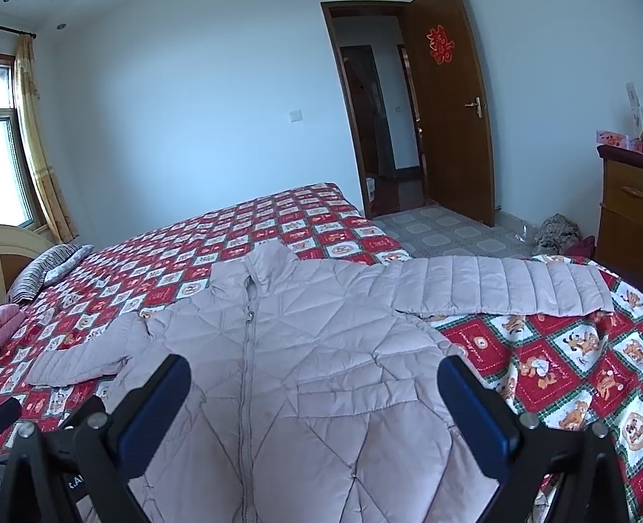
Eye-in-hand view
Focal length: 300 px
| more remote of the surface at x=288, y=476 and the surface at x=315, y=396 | the surface at x=315, y=396 |
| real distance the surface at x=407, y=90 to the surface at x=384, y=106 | 1.7 ft |
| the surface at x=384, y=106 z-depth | 12.2 ft |
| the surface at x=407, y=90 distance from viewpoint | 12.2 ft |
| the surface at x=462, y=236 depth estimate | 6.6 ft |
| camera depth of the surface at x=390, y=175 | 13.0 ft |
